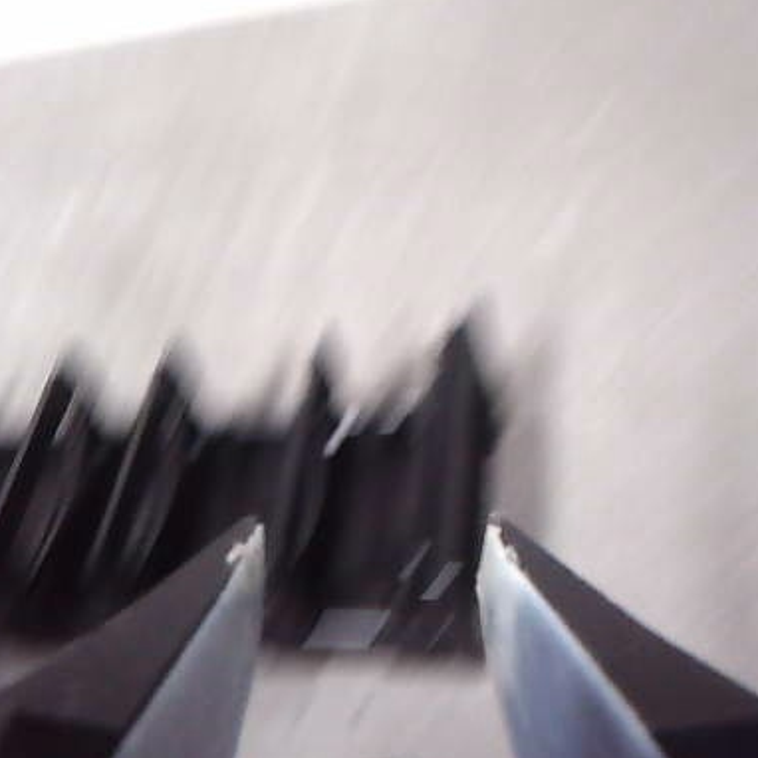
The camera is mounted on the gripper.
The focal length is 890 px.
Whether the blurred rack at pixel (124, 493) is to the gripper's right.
Nope.

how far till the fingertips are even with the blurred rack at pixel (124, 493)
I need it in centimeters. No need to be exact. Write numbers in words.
Twenty-one centimetres.

